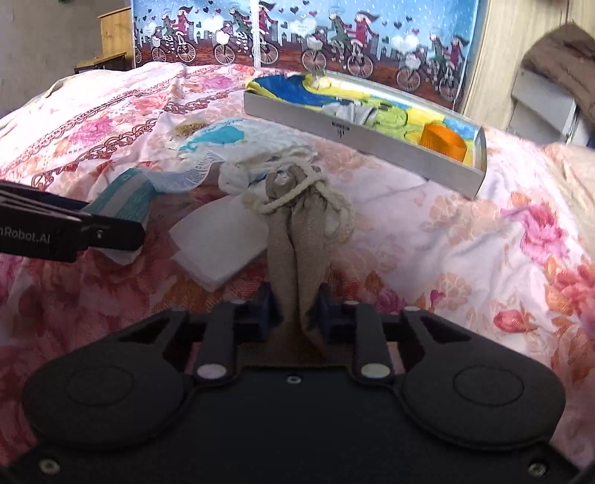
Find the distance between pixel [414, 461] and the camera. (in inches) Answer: 1.3 inches.
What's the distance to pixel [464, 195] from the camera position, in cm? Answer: 27.5 centimeters.
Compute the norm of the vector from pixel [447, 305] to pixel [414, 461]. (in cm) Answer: 17.9 centimeters.
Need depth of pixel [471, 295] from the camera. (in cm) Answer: 19.2 centimeters.
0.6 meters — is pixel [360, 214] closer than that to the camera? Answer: Yep.
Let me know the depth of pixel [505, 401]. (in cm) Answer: 3.9 centimeters.
